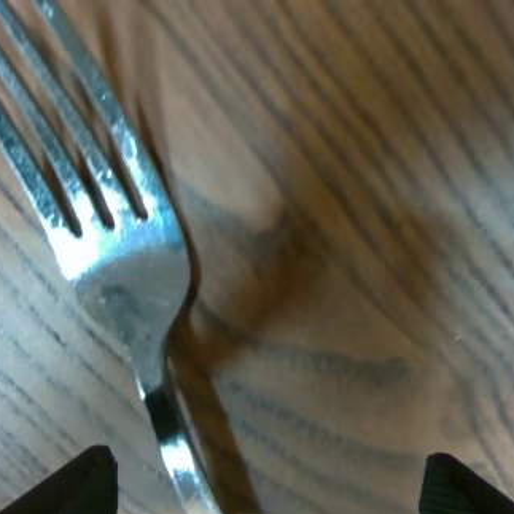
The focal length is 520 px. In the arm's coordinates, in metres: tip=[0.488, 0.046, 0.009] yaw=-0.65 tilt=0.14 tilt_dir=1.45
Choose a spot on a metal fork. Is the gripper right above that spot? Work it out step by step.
Metal fork: pixel (128, 271)
Spot straight below the gripper: (272, 424)
Error right in the image ~ -0.029 m
Error up in the image ~ 0.033 m
Image right, in the arm's axes = (cos(yaw), sin(yaw)) = (cos(-0.65), sin(-0.65)) = (0.796, -0.605)
Image up, in the arm's axes = (-sin(yaw), cos(yaw)) = (0.605, 0.796)
Move = error right * image right + error up * image up = -0.029 * (0.796, -0.605) + 0.033 * (0.605, 0.796) = (-0.003, 0.044) m
Target = tip + move = (0.488, 0.046) + (-0.003, 0.044) = (0.485, 0.090) m
Distance to move = sqrt((-0.003)**2 + 0.044**2) = 0.044 m
Lined up (within 0.02 m)? 0.044 >= 0.02, so no
